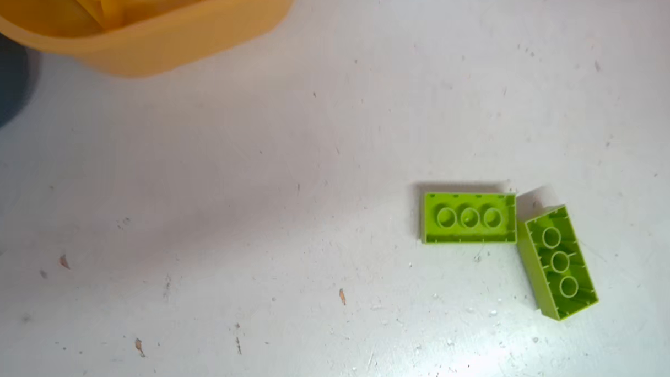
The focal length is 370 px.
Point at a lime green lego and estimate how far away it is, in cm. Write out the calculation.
Position in the image: (548, 244)
Endpoints: (528, 274), (582, 256)
Size in the image = sqrt((582 - 528)^2 + (274 - 256)^2) = 57 px
Real size ≈ 3.8 cm
Depth = focal length * real size / size in the image = 370 * 3.8 / 57 = 24.7 cm
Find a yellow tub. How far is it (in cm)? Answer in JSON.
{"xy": [192, 12], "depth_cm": 17.4}
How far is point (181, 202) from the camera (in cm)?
22.9
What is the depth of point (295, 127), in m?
0.242
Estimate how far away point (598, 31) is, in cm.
28.2
